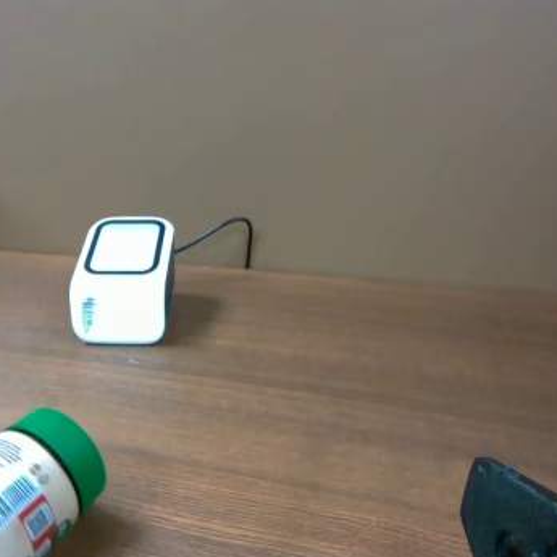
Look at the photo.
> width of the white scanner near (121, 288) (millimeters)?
93 mm wide.
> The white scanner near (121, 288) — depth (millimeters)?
The depth is 476 mm.
